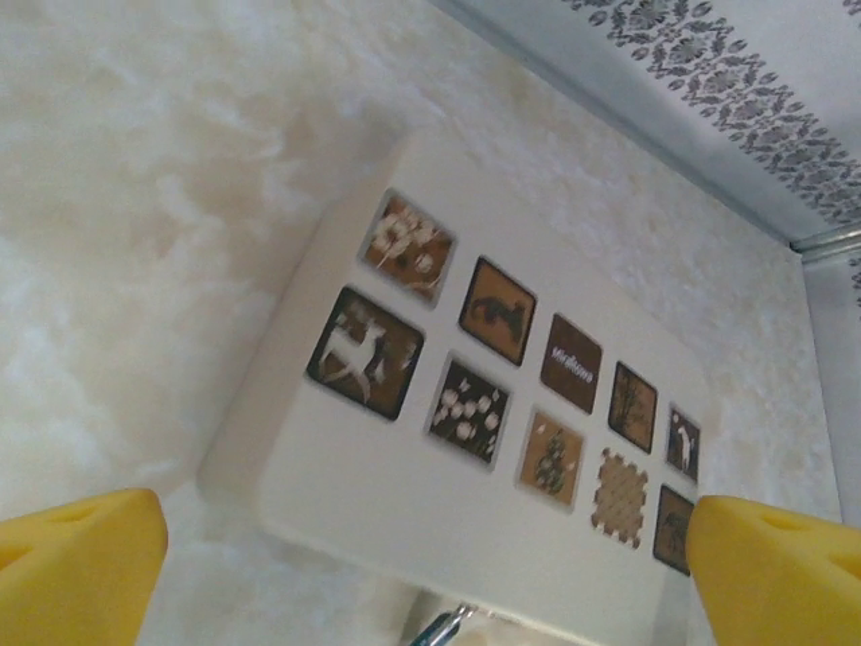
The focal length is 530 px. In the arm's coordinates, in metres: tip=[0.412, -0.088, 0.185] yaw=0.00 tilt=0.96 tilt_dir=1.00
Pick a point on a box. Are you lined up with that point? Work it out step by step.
Box: pixel (404, 498)
Spot straight below the gripper: (249, 508)
Offset right in the picture ≈ 0.054 m
Offset up in the picture ≈ 0.003 m
Picture right, in the arm's axes = (cos(yaw), sin(yaw)) = (cos(0.00), sin(0.00)) = (1.000, 0.000)
Picture up, in the arm's axes = (-sin(yaw), cos(yaw)) = (0.000, 1.000)
Move = offset right × picture right + offset up × picture up = 0.054 × (1.000, 0.000) + 0.003 × (0.000, 1.000) = (0.054, 0.003) m
Goal = tip + move = (0.412, -0.088) + (0.054, 0.003) = (0.466, -0.085) m
Distance to move = √(0.054² + 0.003²) = 0.054 m
Lined up (within 0.02 m)? 0.054 ≥ 0.02, so no
